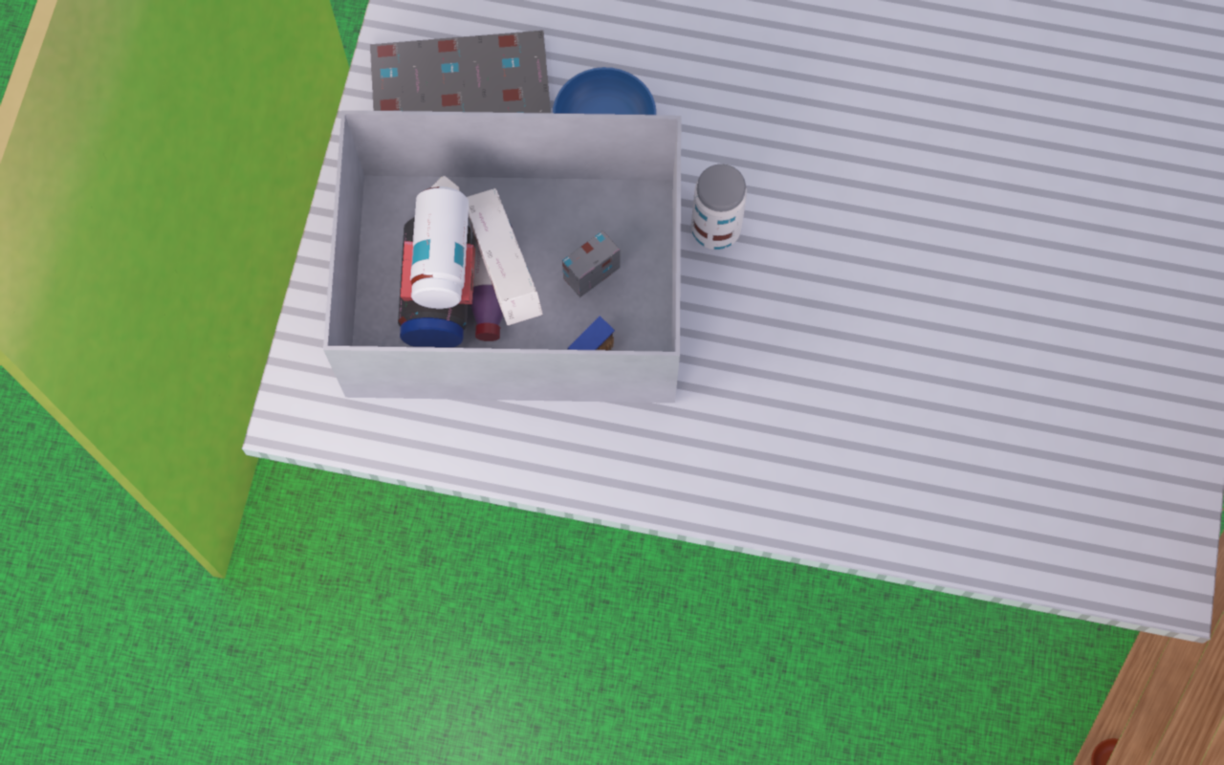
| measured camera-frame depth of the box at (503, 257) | 6.6ft |
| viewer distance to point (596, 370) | 6.6ft |
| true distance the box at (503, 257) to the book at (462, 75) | 1.1ft |
